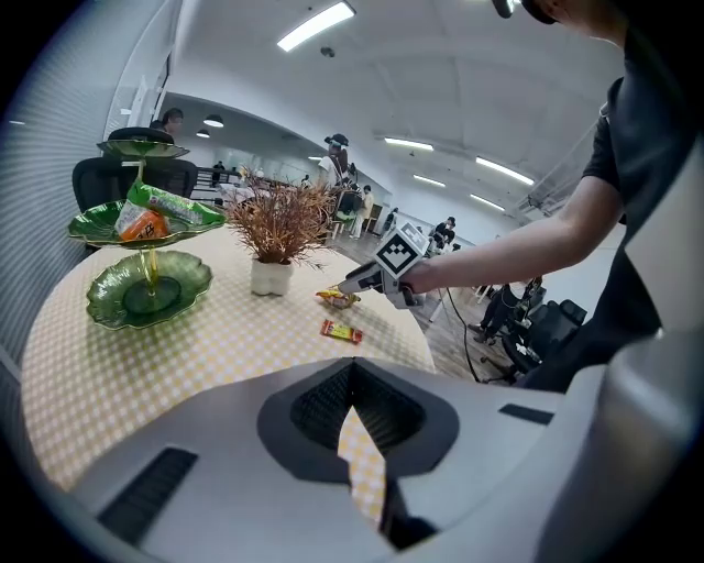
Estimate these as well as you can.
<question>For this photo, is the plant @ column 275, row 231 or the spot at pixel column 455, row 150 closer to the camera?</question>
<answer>In the comparison between the plant @ column 275, row 231 and the spot at pixel column 455, row 150, the closer to the camera is the plant @ column 275, row 231.</answer>
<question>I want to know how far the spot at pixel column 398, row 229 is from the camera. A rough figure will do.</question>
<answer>Along the camera's viewing axis, the spot at pixel column 398, row 229 is 260 millimeters out.</answer>
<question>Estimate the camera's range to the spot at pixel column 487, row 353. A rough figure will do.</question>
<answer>In camera coordinates, the spot at pixel column 487, row 353 has a depth of 1719 millimeters.</answer>
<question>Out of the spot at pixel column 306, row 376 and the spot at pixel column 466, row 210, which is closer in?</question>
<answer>Of the spot at pixel column 306, row 376 and the spot at pixel column 466, row 210, the camera is closer to the spot at pixel column 306, row 376.</answer>
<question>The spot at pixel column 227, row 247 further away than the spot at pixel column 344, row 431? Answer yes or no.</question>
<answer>Yes.</answer>
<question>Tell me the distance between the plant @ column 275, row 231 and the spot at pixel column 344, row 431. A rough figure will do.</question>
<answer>The distance from the plant @ column 275, row 231 to the spot at pixel column 344, row 431 is 315 millimeters.</answer>
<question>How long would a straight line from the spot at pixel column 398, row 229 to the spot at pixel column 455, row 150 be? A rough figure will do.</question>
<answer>Measured in 3D, the distance from the spot at pixel column 398, row 229 to the spot at pixel column 455, row 150 is 5037 millimeters.</answer>
